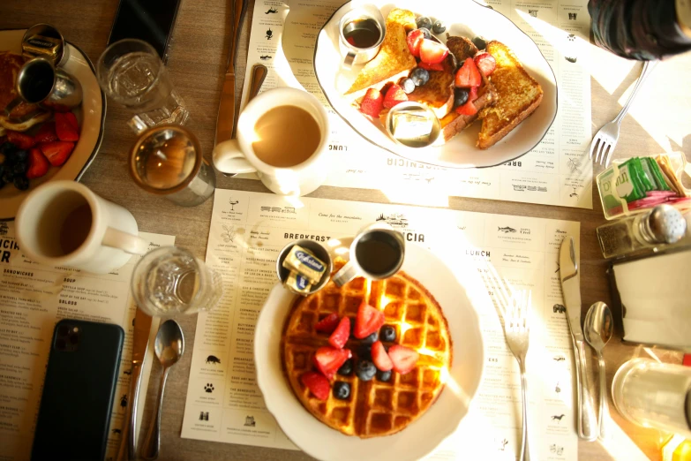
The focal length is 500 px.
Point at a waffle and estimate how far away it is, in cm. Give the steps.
Position in the image: (374, 393)
Endpoints: (282, 361), (450, 349)
Size in the image = sqrt((450 - 282)^2 + (361 - 349)^2) = 168 px
True size: about 16.6 cm
Depth = focal length * true size / size in the image = 500 * 16.6 / 168 = 49.4 cm
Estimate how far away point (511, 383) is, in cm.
51.5
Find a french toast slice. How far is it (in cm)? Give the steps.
Position in the image: (509, 96)
Endpoints: (495, 143), (514, 55)
Size in the image = sqrt((514 - 495)^2 + (143 - 55)^2) = 90 px
True size: about 9.9 cm
Depth = focal length * true size / size in the image = 500 * 9.9 / 90 = 55.0 cm
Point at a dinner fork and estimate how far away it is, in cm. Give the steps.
Position in the image: (613, 126)
Endpoints: (595, 162), (651, 61)
Size in the image = sqrt((651 - 595)^2 + (162 - 61)^2) = 115 px
True size: about 13.0 cm
Depth = focal length * true size / size in the image = 500 * 13.0 / 115 = 56.5 cm
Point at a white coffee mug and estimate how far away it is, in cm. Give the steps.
Position in the image: (91, 224)
Endpoints: (17, 212), (146, 248)
Size in the image = sqrt((146 - 17)^2 + (248 - 212)^2) = 134 px
True size: about 12.6 cm
Depth = focal length * true size / size in the image = 500 * 12.6 / 134 = 47.0 cm
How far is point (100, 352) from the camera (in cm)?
50.8
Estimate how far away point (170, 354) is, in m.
0.512
